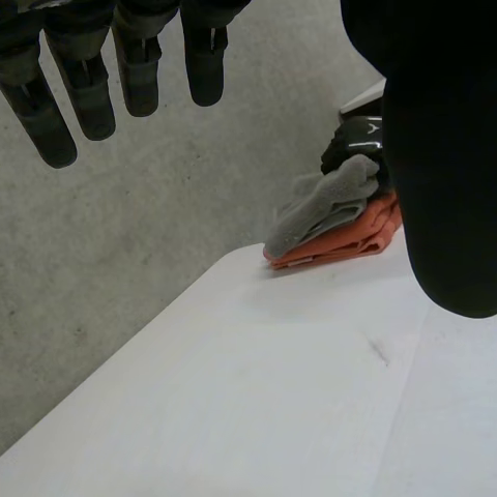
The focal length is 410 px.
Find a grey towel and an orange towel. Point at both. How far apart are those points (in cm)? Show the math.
Grey towel: at (325, 202), depth ≈ 59.4 cm
Orange towel: at (367, 237), depth ≈ 60.0 cm
Offset in the image plane ≈ 8.1 cm
Depth offset = 60.0 - 59.4 = 0.6 cm
Distance = sqrt(offset in the image plane^2 + depth offset^2) = sqrt(8.1^2 + 0.6^2) = 8.1 cm
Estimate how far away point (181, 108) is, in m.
1.011
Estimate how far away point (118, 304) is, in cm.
78.6
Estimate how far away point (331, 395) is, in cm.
38.0
